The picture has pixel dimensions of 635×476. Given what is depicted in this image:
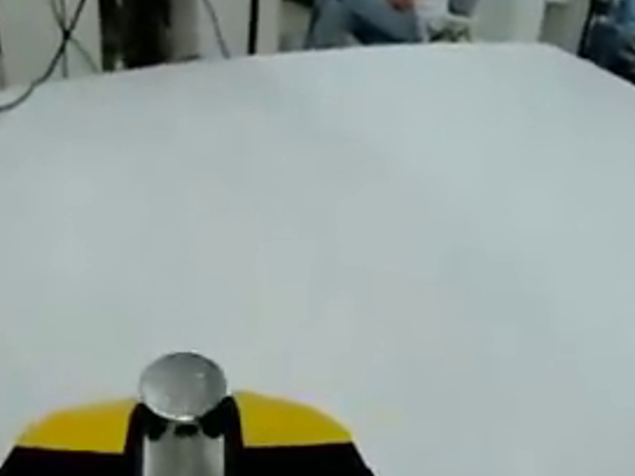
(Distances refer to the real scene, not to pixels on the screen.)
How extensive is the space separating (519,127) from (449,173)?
0.155 m

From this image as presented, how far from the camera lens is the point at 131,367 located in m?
0.178

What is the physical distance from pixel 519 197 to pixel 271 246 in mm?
190

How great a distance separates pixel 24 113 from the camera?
336 mm

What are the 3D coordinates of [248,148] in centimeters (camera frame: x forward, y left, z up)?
(33.3, 4.6, 6.1)

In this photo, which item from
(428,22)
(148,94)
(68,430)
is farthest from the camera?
(428,22)

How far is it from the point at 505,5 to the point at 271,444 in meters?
3.321

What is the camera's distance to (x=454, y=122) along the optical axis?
1.391 feet

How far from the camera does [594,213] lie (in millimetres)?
333

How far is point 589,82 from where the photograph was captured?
2.140 feet

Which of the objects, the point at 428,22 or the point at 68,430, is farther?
the point at 428,22

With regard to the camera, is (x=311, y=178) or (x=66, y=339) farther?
(x=311, y=178)

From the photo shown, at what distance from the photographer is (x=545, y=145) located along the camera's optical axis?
1.375 feet

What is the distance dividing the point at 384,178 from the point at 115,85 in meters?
0.254

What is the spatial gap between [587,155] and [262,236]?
34.0 centimetres

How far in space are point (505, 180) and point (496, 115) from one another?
0.451ft

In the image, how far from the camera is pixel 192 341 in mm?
195

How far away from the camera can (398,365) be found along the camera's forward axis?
20.4 cm

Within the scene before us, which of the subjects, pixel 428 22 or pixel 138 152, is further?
pixel 428 22

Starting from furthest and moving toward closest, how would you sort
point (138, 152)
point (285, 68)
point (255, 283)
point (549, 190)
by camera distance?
point (285, 68) → point (549, 190) → point (138, 152) → point (255, 283)

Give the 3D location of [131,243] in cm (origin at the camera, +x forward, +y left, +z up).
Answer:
(23.7, 9.3, -0.4)

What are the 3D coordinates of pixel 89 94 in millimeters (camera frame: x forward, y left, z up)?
(379, 192, 124)

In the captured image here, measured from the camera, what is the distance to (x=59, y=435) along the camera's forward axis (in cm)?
8.1
